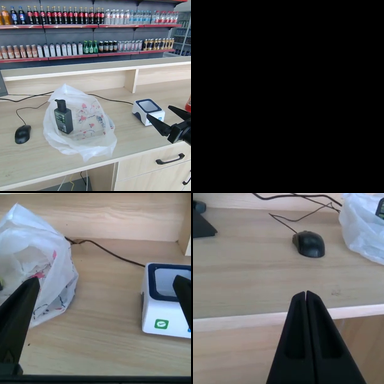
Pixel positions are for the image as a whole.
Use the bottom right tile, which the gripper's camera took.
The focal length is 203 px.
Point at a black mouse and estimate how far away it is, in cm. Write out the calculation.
Pixel: (309, 243)
Opposite edges: (294, 244), (324, 244)
Size in pixels = 324 − 294 = 30 px
Physical size ≈ 5.8 cm
Depth = focal length × physical size ÷ size in pixels = 203 × 5.8 ÷ 30 = 39.2 cm
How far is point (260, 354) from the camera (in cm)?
101.1
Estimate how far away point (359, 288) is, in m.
0.30
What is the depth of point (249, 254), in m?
0.36
